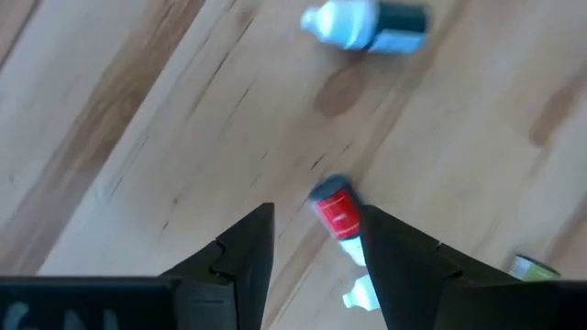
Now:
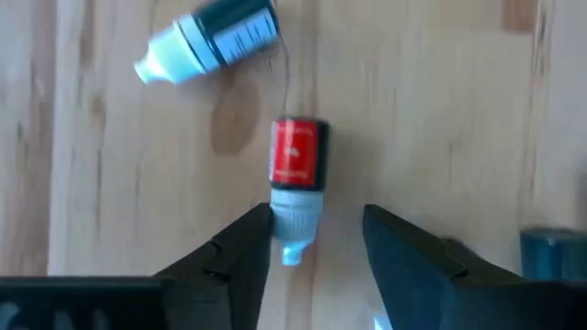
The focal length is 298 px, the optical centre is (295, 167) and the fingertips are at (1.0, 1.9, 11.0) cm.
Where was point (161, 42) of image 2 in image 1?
[343, 6]
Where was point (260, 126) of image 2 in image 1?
[354, 108]
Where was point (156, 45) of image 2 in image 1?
[337, 5]
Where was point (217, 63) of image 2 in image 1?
[363, 46]
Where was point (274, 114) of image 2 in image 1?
[368, 106]
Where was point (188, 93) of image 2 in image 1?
[320, 50]
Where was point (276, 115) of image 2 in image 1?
[368, 108]
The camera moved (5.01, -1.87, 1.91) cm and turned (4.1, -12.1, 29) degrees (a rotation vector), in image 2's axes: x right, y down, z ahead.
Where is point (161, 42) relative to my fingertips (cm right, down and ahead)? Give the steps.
Same point in image 1: (343, 6)
Lens distortion: small
Corrected for the turn = (343, 6) rotated by (-4.1, 12.1, -29) degrees = (324, 10)
Parallax in x = 324 − 161 = 163 px
Pixels from centre = 324 − 295 = 29 px
Depth = (focal length × move right − pixels from centre × move ahead) / parallax = (298 × 5.01 − 29 × 1.91) / 163 = (1492.98 − 55.39) / 163 = 1437.59 / 163 = 8.8 cm
Right of the camera = (x − centre x) × depth / focal length = (161 − 295) × 8.8 / 298 = -4.0 cm
Down from the camera = (y − centre y) × depth / focal length = (42 − 167) × 8.8 / 298 = -3.7 cm
Offset = (right, down, depth) − fingertips = (-4.0, -3.7, 8.8) − (1.0, 1.9, 11.0) = (-5.0, -5.6, -2.2) cm
Is that point where the fingertips would close? no
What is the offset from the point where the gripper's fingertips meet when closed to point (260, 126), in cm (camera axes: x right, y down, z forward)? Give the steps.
Same point in image 1: (354, 108)
Lens distortion: small
Corrected for the turn = (354, 108) rotated by (-4.1, 12.1, -29) degrees = (386, 89)
Parallax in x = 386 − 260 = 126 px
Pixels from centre = 386 − 295 = 91 px
Depth = (focal length × move right − pixels from centre × move ahead) / parallax = (298 × 5.01 − 91 × 1.91) / 126 = (1492.98 − 173.81) / 126 = 1319.17 / 126 = 10.5 cm
Right of the camera = (x − centre x) × depth / focal length = (260 − 295) × 10.5 / 298 = -1.2 cm
Down from the camera = (y − centre y) × depth / focal length = (126 − 167) × 10.5 / 298 = -1.4 cm
Offset = (right, down, depth) − fingertips = (-1.2, -1.4, 10.5) − (1.0, 1.9, 11.0) = (-2.2, -3.3, -0.5) cm
Is that point where the fingertips would close? no
